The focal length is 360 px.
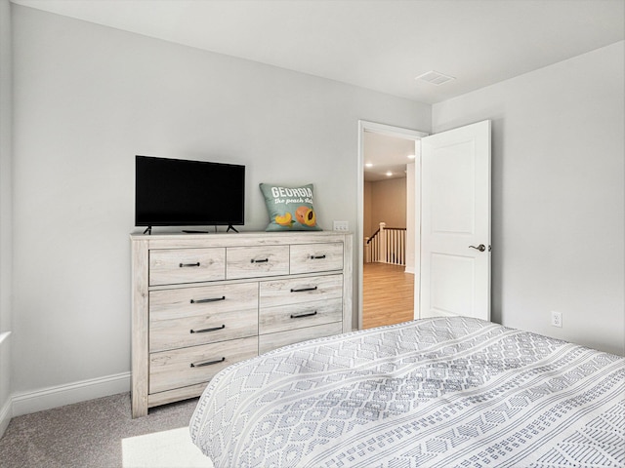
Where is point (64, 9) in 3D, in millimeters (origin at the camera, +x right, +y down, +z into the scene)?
(-1537, -1398, 2266)

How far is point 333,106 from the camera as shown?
134 inches

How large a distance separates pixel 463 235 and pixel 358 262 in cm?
105

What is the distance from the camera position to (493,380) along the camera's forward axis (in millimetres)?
1111

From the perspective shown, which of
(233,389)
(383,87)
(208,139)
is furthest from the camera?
(383,87)

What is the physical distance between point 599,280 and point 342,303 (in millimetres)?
1946

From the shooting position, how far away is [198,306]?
229cm

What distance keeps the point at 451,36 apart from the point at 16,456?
357 cm

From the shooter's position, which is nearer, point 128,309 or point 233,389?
point 233,389

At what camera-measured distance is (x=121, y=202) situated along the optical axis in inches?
98.4

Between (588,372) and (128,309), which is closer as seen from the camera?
(588,372)

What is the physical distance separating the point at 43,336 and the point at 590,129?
413 centimetres

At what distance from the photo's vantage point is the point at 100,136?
2.43m

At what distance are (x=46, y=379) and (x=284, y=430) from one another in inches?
87.2

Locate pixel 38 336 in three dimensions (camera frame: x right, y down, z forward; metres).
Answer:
(-1.72, 0.65, 2.29)

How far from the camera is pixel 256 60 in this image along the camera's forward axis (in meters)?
3.00

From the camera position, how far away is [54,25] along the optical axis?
2311mm

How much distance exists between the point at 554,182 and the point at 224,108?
2.77 m

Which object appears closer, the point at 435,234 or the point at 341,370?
the point at 341,370

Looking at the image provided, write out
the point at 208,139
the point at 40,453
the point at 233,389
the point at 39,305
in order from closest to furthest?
1. the point at 233,389
2. the point at 40,453
3. the point at 39,305
4. the point at 208,139

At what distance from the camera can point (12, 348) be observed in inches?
87.2

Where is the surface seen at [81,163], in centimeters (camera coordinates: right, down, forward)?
(-151, -46, 238)

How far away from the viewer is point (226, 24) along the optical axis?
244 centimetres
